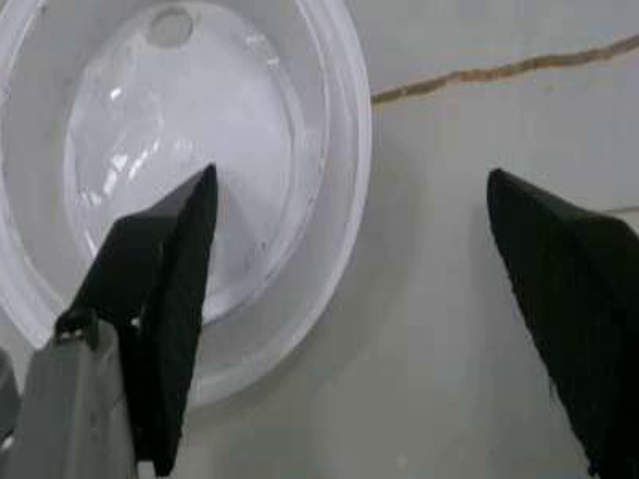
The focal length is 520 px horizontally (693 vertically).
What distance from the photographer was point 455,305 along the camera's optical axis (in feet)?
0.39

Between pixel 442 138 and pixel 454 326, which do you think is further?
pixel 442 138

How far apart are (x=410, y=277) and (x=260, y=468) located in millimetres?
47

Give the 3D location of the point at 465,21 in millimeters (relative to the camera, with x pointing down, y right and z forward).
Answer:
(-53, 47, 166)

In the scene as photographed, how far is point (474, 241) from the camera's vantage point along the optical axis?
12.5cm

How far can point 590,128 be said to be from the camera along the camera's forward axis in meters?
0.14

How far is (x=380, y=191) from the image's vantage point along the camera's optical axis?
0.14 meters

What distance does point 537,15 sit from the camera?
0.16 metres

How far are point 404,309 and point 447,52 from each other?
0.07 meters

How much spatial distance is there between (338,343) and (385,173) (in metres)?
0.04

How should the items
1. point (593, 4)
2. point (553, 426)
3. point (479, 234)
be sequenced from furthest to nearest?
point (593, 4)
point (479, 234)
point (553, 426)

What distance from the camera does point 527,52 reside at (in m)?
0.15

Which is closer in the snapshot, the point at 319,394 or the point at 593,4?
the point at 319,394

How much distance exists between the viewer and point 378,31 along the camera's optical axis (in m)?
0.17

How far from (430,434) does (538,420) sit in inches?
0.82

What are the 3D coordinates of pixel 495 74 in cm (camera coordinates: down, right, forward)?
(-3.6, 5.1, 15.2)

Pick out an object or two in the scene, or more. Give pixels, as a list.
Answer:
- white plastic lid [172, 119]

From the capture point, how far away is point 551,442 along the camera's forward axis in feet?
0.33
